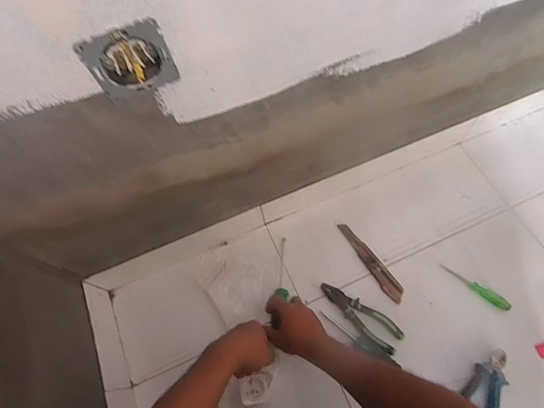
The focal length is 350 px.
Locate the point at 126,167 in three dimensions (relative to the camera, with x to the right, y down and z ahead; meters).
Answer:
(-0.184, -0.046, 0.439)

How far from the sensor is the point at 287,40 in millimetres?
361

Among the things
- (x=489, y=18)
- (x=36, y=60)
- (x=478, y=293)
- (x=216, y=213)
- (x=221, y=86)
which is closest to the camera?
(x=36, y=60)

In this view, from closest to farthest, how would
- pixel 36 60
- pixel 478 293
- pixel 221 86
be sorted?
pixel 36 60, pixel 221 86, pixel 478 293

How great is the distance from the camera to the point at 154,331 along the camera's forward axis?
2.273ft

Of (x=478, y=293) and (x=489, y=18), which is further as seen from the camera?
(x=478, y=293)

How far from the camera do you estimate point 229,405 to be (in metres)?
0.666

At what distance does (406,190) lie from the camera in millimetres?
794

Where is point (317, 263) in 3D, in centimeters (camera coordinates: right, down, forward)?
(9.6, 12.7, 73.2)

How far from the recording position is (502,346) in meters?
0.657

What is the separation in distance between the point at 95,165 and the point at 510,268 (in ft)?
2.554

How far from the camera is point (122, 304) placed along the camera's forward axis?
0.714 metres

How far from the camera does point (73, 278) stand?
61.8 centimetres

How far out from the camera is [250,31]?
33.5 centimetres

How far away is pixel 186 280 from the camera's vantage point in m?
0.718

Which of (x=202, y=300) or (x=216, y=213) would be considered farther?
(x=202, y=300)

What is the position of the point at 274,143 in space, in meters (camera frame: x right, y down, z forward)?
(0.004, -0.091, 0.517)

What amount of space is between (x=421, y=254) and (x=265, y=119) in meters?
0.470

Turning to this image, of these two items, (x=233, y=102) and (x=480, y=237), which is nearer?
(x=233, y=102)

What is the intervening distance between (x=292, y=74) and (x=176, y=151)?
17.3 centimetres

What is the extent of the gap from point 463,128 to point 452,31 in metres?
0.384

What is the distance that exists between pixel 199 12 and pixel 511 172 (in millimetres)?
857

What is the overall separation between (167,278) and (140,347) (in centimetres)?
13.9
